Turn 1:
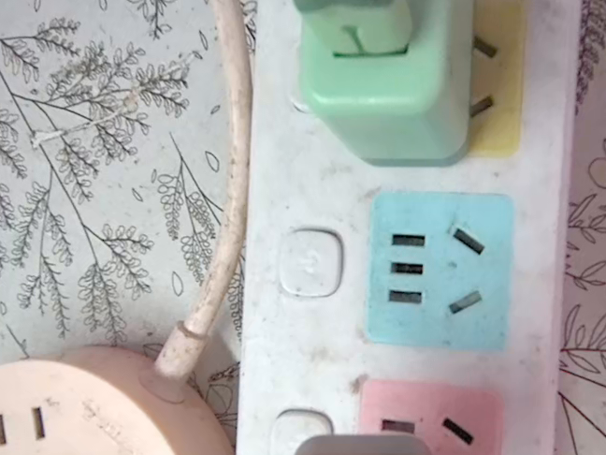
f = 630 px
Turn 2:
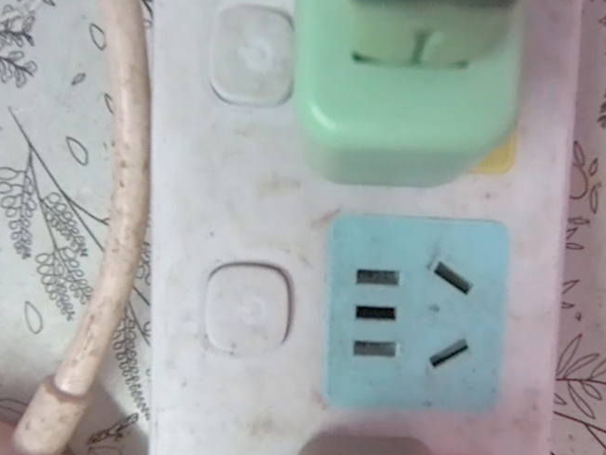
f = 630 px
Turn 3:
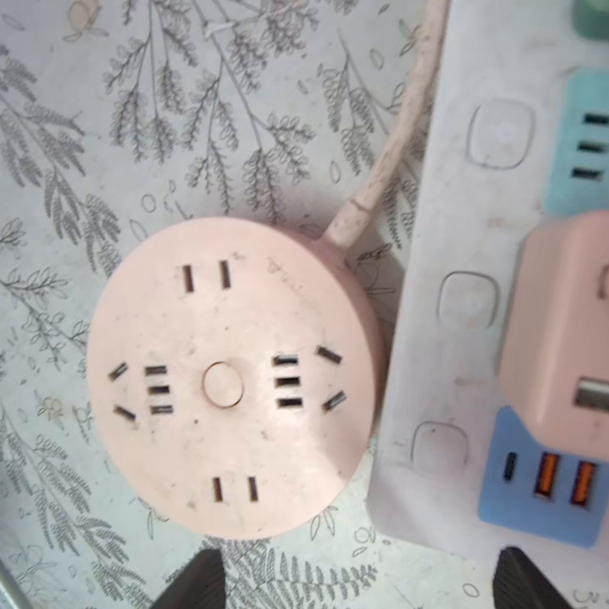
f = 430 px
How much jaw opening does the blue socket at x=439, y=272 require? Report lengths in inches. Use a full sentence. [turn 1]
A gripper closing on the blue socket at x=439, y=272 needs an opening of about 1.3 in.
